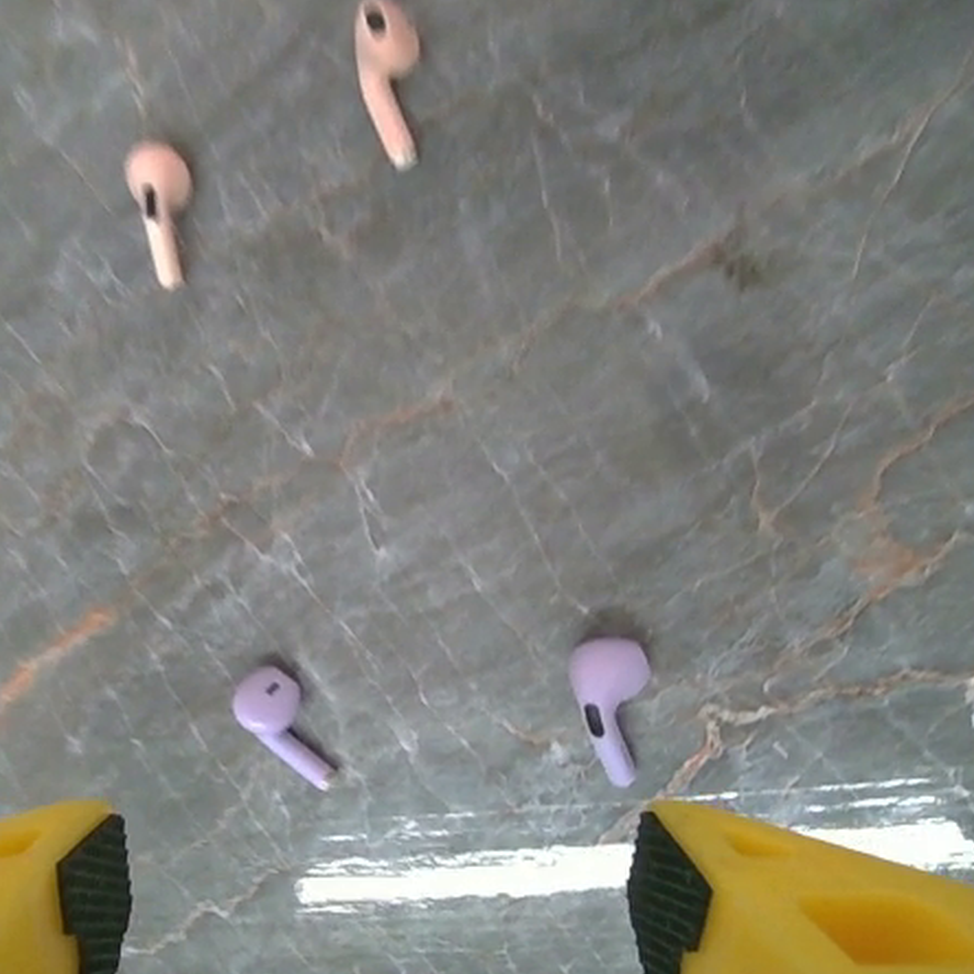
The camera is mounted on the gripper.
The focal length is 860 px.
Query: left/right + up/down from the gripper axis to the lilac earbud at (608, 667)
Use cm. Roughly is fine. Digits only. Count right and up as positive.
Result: (5, -3)
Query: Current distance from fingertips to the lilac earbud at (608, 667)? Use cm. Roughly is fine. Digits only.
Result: 9
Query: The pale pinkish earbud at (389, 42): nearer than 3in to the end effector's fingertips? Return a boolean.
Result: false
